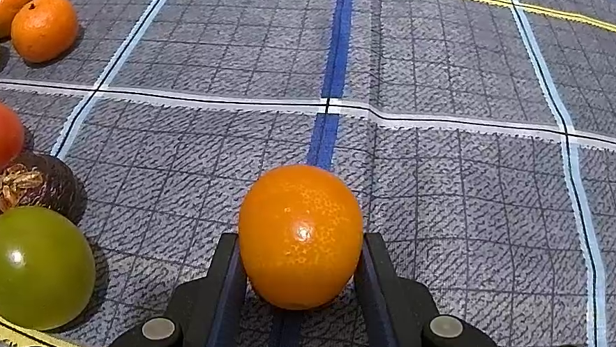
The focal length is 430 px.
Which way must the small orange @ (300,216) move to reach the green fruit @ (36,260), left or right?
A. left
B. right
Answer: A
Suppose the fingers open to 2 centimeters. Is the small orange @ (300,216) too wide to slip between them?
A. Yes
B. No
Answer: A
